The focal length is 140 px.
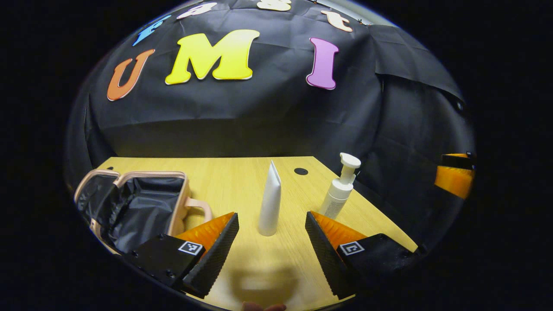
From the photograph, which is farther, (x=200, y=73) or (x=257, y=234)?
(x=200, y=73)

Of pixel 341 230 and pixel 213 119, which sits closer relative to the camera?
pixel 341 230

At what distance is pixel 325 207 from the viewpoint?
0.774 ft

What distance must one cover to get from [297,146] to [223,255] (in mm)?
543

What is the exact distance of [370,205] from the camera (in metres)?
0.309

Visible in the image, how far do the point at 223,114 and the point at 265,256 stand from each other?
477mm

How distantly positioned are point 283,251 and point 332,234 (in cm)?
15.4

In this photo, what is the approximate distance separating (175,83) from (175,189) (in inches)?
16.26

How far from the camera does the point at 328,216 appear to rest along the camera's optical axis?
23.4 centimetres

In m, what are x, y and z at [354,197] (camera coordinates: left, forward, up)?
(-0.235, 0.349, -0.137)

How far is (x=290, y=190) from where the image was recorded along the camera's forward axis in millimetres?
373

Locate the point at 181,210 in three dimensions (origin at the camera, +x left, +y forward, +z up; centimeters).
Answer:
(18.0, 19.5, -11.4)

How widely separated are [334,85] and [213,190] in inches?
25.17

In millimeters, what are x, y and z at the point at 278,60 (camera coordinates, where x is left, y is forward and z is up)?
(-11, 385, 402)

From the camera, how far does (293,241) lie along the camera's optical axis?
0.209 metres

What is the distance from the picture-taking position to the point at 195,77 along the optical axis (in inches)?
13.36

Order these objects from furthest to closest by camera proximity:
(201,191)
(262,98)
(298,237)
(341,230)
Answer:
1. (262,98)
2. (201,191)
3. (298,237)
4. (341,230)

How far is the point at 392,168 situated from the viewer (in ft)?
1.682

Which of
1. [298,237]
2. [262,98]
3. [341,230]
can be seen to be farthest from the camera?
[262,98]

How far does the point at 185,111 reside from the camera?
388mm

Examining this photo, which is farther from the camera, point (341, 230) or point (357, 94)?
point (357, 94)

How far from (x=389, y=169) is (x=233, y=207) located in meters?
0.732

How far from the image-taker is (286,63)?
0.396 m
